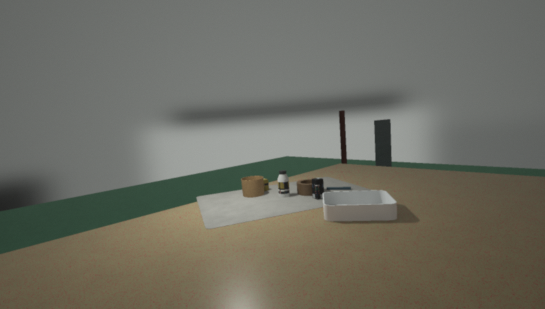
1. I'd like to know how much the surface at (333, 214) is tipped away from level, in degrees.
90
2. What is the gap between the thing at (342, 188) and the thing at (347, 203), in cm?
20.6
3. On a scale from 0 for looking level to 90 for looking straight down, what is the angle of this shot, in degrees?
6
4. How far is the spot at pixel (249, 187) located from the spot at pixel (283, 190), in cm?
14.9
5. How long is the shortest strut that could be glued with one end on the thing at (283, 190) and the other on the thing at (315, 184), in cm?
10.3
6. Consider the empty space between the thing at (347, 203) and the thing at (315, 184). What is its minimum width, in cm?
8.1
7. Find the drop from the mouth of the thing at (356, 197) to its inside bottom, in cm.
4.6
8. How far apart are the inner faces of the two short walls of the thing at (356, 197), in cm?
20.8
